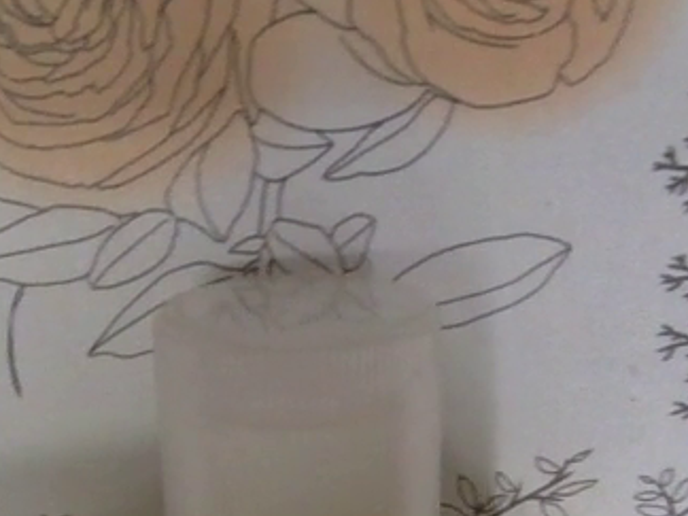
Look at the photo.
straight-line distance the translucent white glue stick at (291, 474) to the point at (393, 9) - 45 millimeters
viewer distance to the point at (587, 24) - 83 millimeters
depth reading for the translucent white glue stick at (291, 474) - 63 millimeters
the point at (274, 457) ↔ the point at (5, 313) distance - 39 millimeters
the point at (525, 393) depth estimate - 89 millimeters
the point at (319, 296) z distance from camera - 73 millimeters
